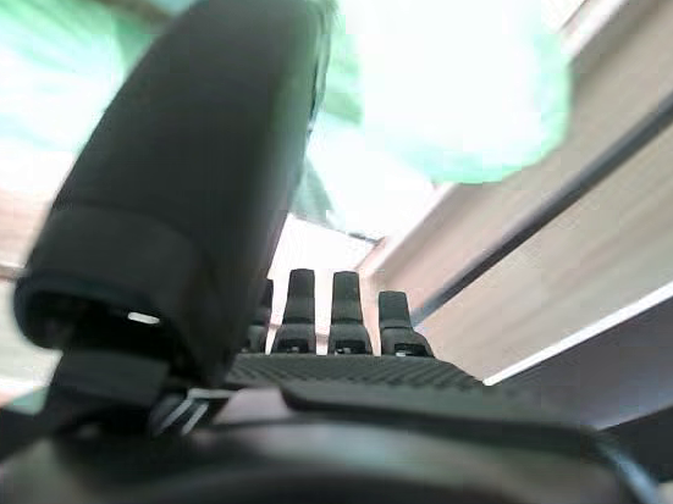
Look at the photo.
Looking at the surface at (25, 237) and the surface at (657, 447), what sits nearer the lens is the surface at (657, 447).
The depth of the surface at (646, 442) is 190 millimetres.
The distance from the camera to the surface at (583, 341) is 197 millimetres.
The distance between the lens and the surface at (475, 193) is 262 millimetres.
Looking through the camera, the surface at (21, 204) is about 259 millimetres away.
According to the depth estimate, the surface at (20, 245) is 247 millimetres from the camera.
